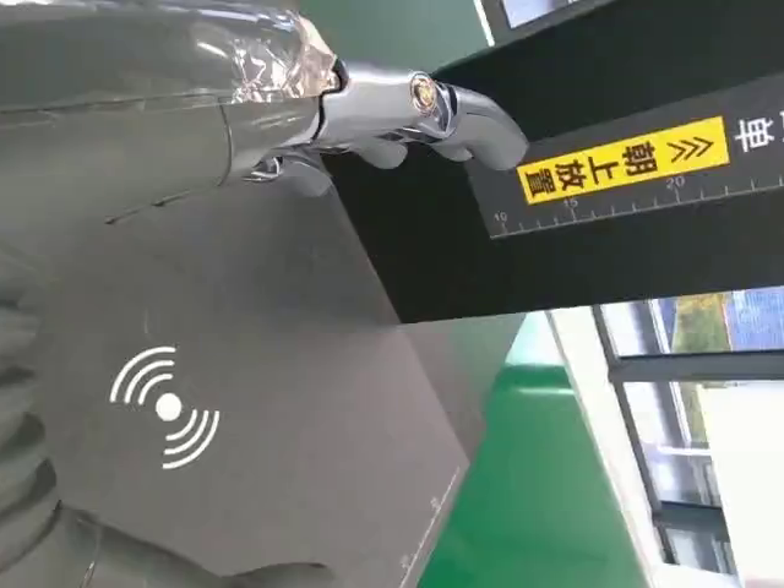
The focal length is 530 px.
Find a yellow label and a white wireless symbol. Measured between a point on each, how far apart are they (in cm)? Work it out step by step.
Yellow label: pixel (679, 150), depth: about 20.1 cm
White wireless symbol: pixel (152, 364), depth: about 20.6 cm
Gap across the image: about 22.2 cm
Depth gap = 20.6 - 20.1 = 0.5 cm
Distance = sqrt(gap across the image^2 + depth gap^2) = sqrt(22.2^2 + 0.5^2) = 22.2 cm
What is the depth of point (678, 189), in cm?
20.9
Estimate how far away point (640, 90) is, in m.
0.198
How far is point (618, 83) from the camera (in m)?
0.201
